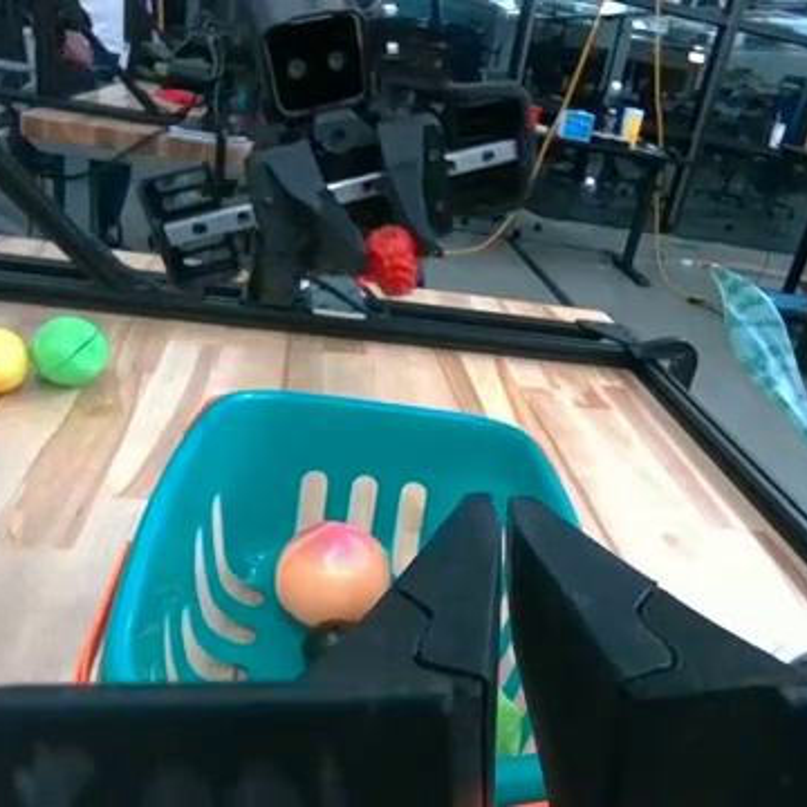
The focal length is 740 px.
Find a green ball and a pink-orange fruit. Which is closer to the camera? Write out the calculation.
Green ball: at (72, 346), depth: about 62.5 cm
Pink-orange fruit: at (335, 574), depth: about 39.0 cm
Compare the depths: 39.0 < 62.5
Closer: pink-orange fruit
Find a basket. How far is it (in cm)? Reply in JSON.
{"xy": [290, 460], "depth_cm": 45.6}
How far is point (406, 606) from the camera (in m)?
0.07
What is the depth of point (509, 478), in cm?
45.3
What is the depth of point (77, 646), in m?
0.40
